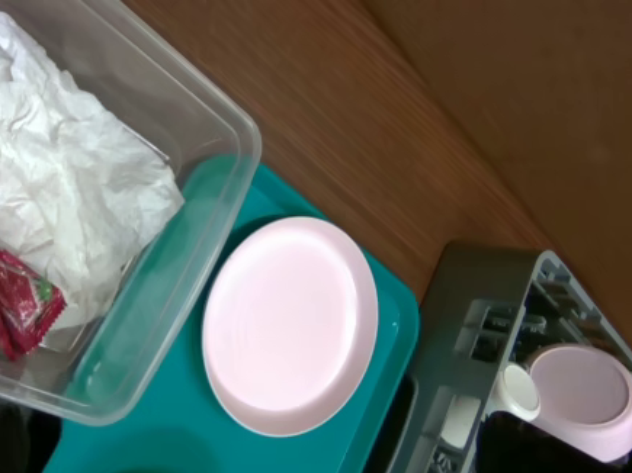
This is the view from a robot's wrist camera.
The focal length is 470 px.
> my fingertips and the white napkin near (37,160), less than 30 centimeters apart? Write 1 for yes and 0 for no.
1
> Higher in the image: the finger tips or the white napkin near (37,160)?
the white napkin near (37,160)
